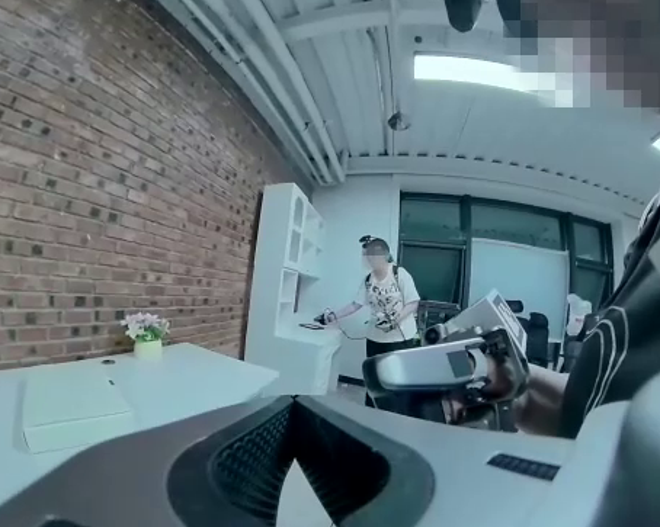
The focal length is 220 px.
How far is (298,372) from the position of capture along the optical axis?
136.8 centimetres

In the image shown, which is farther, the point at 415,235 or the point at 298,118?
the point at 415,235

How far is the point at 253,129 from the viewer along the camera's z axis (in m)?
1.585

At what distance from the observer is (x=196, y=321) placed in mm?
1117

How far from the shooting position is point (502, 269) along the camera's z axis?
8.699ft

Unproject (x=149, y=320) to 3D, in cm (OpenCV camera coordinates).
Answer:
(-74.8, 22.5, 70.7)

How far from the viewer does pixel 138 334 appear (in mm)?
634

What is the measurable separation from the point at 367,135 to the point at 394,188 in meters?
0.723

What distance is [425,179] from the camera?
2695 mm

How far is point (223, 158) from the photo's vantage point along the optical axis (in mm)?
1277

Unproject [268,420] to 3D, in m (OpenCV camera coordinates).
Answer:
(-0.025, 0.066, 0.076)

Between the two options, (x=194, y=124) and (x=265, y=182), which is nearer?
(x=194, y=124)

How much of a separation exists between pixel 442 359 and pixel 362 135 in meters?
2.806

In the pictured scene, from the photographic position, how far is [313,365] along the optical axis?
1.356m

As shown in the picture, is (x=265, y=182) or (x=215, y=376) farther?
(x=265, y=182)

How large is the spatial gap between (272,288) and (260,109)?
1.493 meters

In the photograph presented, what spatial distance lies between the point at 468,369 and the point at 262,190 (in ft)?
6.264

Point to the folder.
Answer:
(71, 402)
